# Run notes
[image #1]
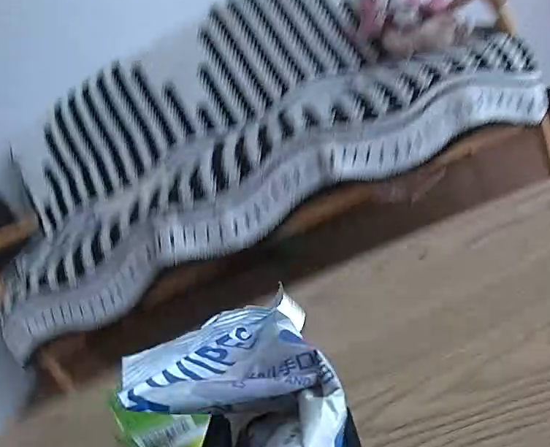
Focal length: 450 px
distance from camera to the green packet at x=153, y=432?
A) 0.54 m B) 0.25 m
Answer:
B
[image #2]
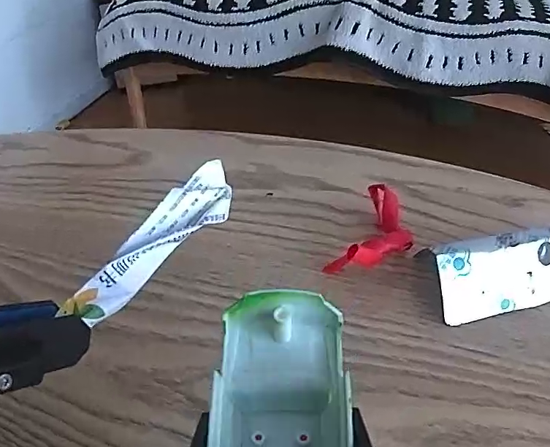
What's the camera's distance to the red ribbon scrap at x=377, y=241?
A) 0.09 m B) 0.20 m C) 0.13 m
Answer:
B
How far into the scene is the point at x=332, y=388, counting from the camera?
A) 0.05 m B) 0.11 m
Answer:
B
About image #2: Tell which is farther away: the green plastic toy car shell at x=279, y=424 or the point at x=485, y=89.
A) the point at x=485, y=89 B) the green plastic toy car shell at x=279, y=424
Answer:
A
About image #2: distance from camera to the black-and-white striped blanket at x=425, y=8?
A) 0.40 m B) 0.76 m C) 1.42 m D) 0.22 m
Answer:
B
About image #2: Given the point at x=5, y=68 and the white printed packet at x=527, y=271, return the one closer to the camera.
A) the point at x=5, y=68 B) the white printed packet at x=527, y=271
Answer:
B
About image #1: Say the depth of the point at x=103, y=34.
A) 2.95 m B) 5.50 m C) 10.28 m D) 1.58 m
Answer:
D
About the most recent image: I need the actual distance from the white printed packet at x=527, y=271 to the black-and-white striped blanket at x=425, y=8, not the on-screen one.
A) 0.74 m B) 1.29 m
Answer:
A
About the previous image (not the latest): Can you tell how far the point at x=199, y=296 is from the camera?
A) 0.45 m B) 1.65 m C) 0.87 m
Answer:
B
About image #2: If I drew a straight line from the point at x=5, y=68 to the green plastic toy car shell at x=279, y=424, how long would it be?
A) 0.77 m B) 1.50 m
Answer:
B
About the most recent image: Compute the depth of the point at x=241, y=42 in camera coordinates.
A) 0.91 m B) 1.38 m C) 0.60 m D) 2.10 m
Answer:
A
